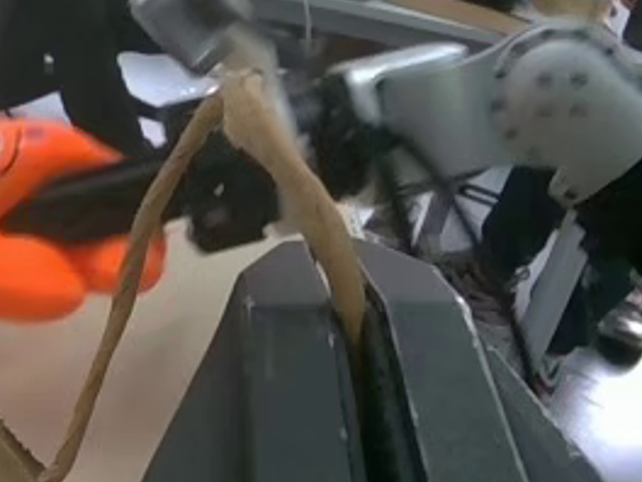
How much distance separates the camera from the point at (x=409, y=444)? 6.7 cm
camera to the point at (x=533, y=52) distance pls 38.8 cm
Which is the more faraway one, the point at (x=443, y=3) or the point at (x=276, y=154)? The point at (x=443, y=3)
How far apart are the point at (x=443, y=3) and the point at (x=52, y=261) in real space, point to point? 89.8 cm
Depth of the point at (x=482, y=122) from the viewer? 39.4 cm
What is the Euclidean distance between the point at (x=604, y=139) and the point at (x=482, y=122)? 4.7 cm
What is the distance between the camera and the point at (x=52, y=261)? 35.2 cm
